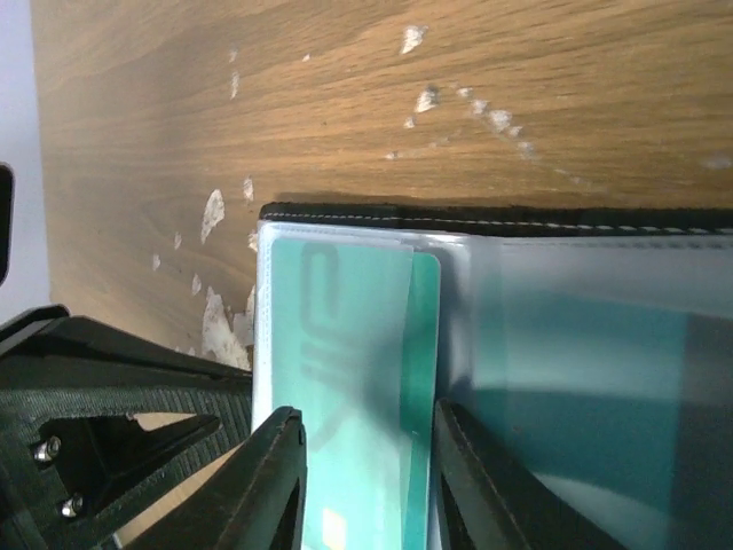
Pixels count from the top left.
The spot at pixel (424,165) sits 0.102 m from the camera.
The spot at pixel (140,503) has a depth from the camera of 0.141 m.
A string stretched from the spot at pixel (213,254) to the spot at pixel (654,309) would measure 0.160 m.
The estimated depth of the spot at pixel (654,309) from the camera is 0.066 m.
